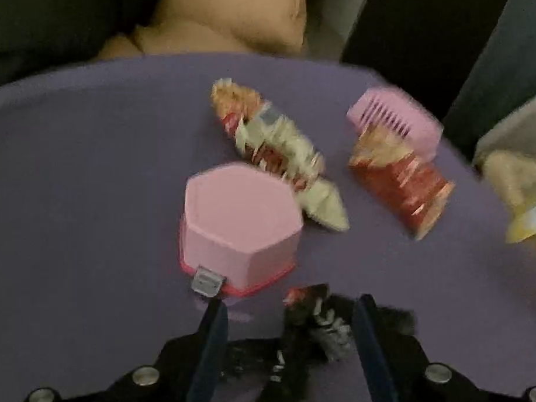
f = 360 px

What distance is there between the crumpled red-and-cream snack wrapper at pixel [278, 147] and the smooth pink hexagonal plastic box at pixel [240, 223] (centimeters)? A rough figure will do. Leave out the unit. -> 9
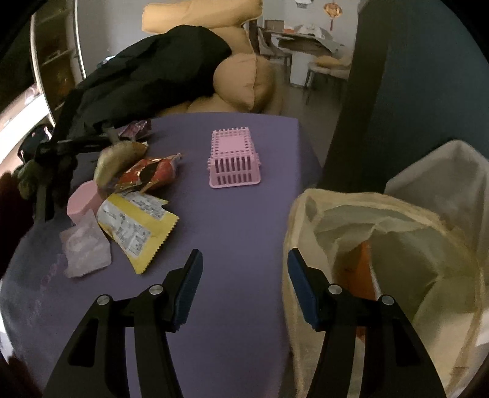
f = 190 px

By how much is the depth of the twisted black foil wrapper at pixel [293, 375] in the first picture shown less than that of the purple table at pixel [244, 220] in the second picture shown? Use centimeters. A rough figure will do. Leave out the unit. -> 5
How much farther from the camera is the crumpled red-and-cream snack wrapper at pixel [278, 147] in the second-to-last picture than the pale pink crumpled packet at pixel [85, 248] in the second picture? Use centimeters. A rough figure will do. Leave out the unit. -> 9
